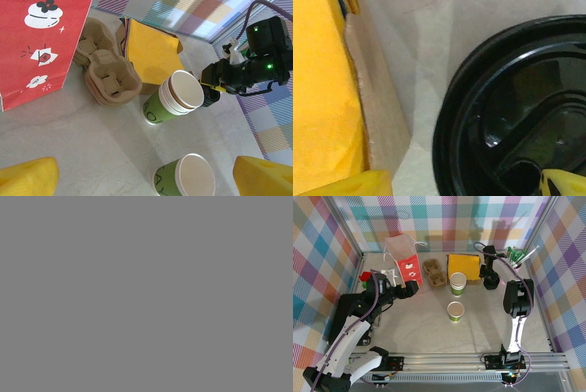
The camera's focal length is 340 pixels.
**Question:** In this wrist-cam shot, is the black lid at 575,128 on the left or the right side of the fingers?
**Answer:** right

